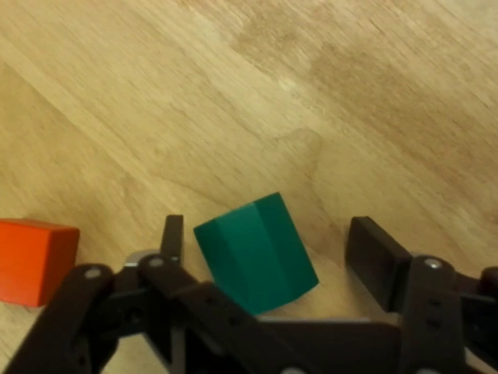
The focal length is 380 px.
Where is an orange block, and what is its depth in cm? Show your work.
Pixel: (22, 262)
Edge pixels: (16, 304), (32, 220)
Apparent span = sqrt((32 - 16)^2 + (304 - 220)^2) = 86 px
Actual span: about 3.5 cm
Depth = focal length * actual span / apparent span = 380 * 3.5 / 86 = 15.5 cm
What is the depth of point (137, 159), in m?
0.186
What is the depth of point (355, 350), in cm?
8.6
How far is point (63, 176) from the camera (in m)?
0.191
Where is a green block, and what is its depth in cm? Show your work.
Pixel: (256, 255)
Edge pixels: (235, 209), (278, 307)
Apparent span = sqrt((278 - 235)^2 + (307 - 209)^2) = 107 px
Actual span: about 3.8 cm
Depth = focal length * actual span / apparent span = 380 * 3.8 / 107 = 13.5 cm
